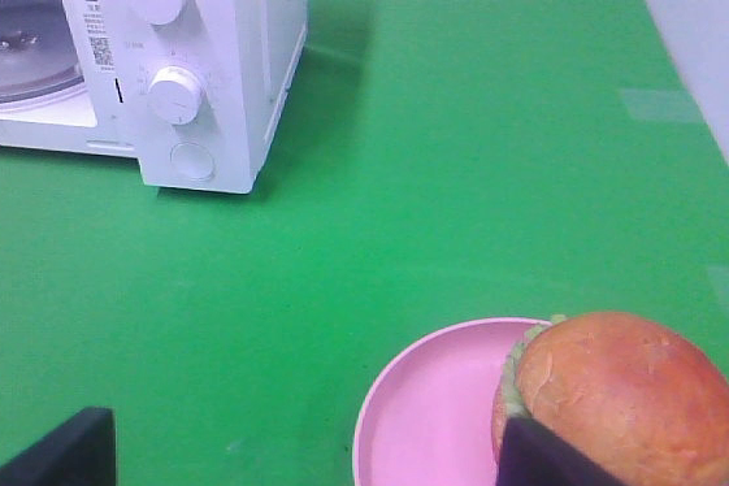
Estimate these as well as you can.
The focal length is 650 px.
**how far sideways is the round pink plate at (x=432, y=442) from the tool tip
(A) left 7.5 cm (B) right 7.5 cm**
B

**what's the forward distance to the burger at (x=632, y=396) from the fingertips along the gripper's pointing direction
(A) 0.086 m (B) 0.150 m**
B

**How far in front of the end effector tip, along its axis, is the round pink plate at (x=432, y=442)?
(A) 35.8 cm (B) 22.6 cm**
B

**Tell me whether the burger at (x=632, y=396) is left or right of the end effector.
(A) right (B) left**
A

